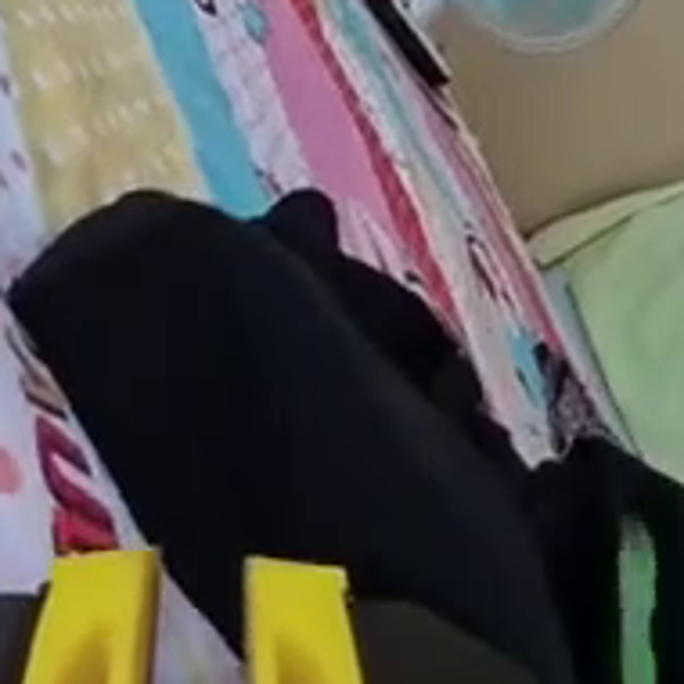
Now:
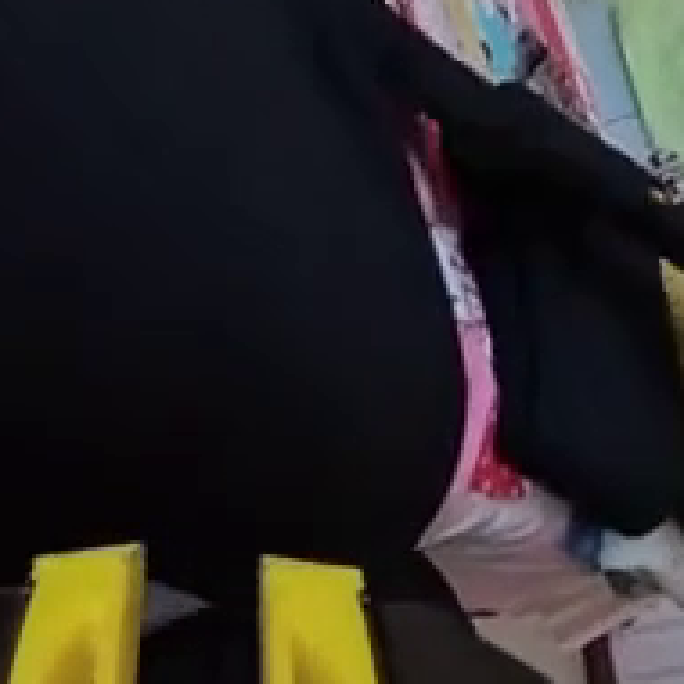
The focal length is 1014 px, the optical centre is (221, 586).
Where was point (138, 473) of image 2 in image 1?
out of view
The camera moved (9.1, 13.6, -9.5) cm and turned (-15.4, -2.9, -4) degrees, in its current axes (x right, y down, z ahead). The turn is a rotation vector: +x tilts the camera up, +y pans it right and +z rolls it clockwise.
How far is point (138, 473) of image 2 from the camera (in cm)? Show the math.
Match in image 1: out of view, so can't triangulate
Estimated depth ≈ 42.4 cm
